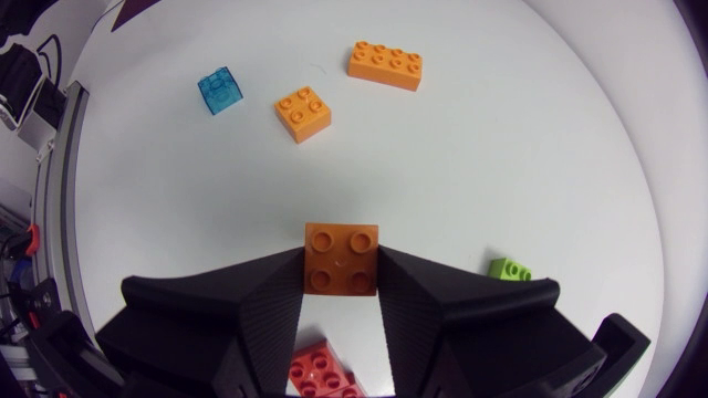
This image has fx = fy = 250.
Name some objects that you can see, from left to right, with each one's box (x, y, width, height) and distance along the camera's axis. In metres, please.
blue translucent toy brick: [198, 67, 44, 48], 0.182 m
green toy brick: [488, 258, 43, 23], 0.146 m

